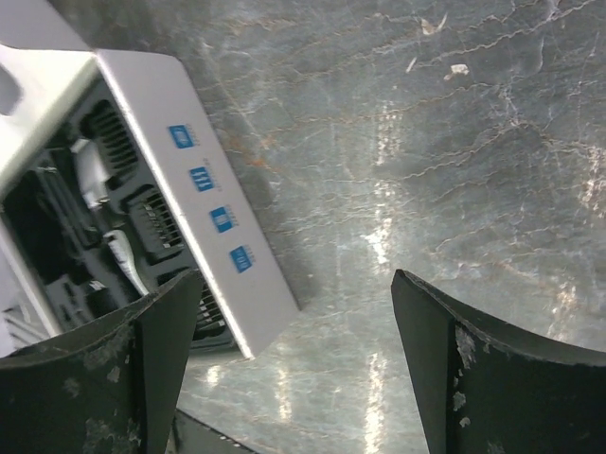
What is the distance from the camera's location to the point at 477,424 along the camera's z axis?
8.0 centimetres

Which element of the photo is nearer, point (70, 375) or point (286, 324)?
point (70, 375)

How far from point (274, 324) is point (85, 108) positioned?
194 mm

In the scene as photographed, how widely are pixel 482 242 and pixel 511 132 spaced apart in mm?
58

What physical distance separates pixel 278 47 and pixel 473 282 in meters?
0.176

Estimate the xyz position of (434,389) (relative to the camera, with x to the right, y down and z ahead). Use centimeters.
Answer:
(3.8, 4.6, 10.5)

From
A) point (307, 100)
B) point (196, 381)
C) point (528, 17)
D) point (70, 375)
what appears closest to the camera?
point (70, 375)

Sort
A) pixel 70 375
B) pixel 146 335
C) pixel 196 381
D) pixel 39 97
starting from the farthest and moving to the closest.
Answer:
1. pixel 196 381
2. pixel 39 97
3. pixel 146 335
4. pixel 70 375

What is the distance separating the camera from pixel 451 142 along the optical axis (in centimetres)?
18.8

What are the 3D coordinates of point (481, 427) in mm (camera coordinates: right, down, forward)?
(39, 43, 78)

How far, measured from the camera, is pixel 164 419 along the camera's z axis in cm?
10.9

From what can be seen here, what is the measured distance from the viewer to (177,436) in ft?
1.454

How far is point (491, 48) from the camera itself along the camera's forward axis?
0.167m

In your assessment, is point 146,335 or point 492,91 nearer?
point 146,335

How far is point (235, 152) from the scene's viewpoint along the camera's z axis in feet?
0.856

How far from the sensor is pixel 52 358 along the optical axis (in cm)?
6.7

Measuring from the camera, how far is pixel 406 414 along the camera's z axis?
259 millimetres

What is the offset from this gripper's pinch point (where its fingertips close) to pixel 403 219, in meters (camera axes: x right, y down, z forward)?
(0.061, -0.025, 0.065)

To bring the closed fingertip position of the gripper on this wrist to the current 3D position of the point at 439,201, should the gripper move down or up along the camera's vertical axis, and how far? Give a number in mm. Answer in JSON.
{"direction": "up", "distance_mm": 35}

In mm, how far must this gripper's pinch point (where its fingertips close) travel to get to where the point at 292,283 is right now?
126

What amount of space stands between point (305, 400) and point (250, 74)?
0.840ft

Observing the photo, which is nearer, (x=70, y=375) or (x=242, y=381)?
(x=70, y=375)

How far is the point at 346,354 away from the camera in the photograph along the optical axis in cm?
26.9

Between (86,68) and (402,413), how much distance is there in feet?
1.006

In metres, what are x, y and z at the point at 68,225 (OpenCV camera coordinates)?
(-0.199, -0.002, 0.314)

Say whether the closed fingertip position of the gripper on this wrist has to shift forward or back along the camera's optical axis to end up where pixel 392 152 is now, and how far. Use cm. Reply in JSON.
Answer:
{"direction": "forward", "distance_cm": 5.6}

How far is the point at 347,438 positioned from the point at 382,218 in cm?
19.3
